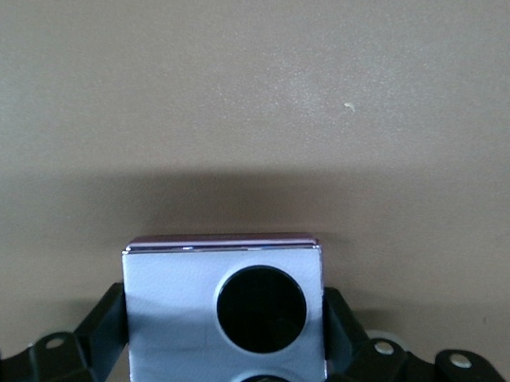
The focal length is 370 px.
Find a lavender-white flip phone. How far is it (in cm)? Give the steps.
Location: (222, 306)
Edge pixels: (127, 310), (322, 307)
Span in pixels = √((322 - 127)² + (310 - 307)²) = 195 px
Actual span ≈ 7.1 cm
Distance = focal length · actual span / span in pixels = 370 · 7.1 / 195 = 13.5 cm
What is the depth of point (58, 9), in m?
0.147
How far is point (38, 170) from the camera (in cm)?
15.0
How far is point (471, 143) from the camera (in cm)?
13.8
